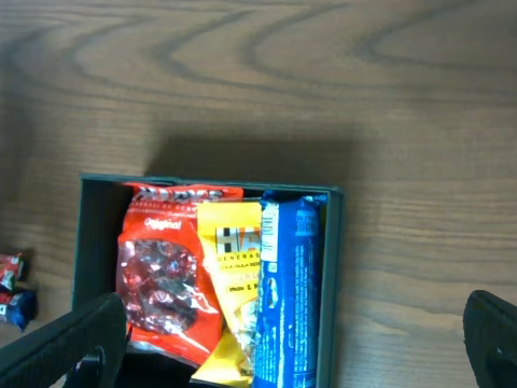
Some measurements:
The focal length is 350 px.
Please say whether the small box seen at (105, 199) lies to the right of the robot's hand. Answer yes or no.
No

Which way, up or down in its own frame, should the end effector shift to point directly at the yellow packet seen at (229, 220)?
down

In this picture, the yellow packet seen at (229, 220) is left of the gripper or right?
left

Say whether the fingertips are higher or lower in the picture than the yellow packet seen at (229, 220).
Lower

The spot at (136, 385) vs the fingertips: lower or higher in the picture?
Lower

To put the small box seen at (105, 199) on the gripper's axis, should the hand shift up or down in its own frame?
down

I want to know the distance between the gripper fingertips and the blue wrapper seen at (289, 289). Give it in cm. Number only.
14.5

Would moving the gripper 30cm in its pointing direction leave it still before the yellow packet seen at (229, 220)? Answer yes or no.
No

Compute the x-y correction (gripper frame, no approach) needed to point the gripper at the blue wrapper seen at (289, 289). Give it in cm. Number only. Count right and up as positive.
[-0.1, -8.6]

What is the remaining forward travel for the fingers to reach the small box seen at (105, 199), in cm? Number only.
18.7

